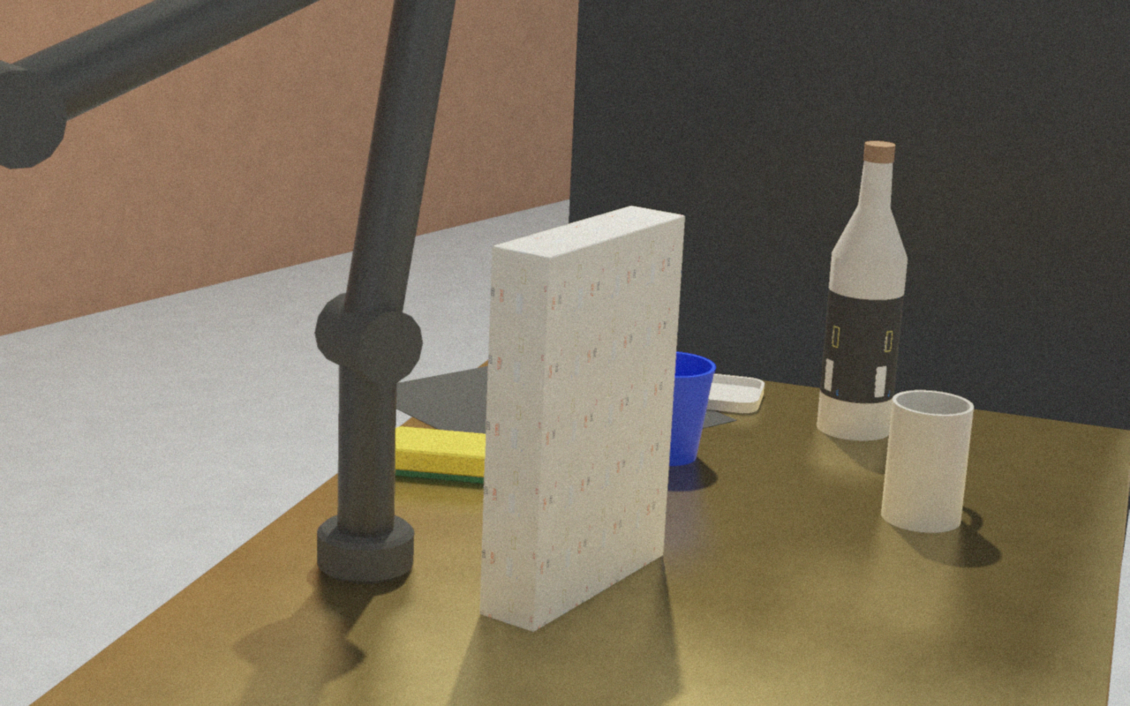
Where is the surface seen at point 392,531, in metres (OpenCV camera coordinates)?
(-0.142, 0.147, 1.519)

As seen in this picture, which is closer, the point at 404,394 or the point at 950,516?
the point at 950,516

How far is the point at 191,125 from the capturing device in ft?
15.908

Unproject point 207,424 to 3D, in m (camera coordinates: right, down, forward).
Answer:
(-0.763, 0.151, 3.940)

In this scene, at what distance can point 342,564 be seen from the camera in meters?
1.495

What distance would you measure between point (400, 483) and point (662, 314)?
1.169 feet

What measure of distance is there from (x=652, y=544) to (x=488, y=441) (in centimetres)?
22.4

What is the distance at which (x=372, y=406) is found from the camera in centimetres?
147.2

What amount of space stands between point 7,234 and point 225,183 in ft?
2.345

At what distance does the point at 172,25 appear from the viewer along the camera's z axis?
121.1 centimetres

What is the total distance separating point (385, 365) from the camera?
1455mm

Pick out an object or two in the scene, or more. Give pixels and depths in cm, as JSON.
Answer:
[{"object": "box", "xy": [578, 410], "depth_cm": 141.9}, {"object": "mug", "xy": [927, 461], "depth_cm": 164.5}]

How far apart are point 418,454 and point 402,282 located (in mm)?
311

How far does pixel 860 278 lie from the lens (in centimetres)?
185.2

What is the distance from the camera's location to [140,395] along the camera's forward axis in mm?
4101

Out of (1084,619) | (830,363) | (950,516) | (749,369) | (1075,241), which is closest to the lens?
(1084,619)

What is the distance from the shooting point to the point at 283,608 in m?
1.450

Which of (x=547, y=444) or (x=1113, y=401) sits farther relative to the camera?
(x=1113, y=401)
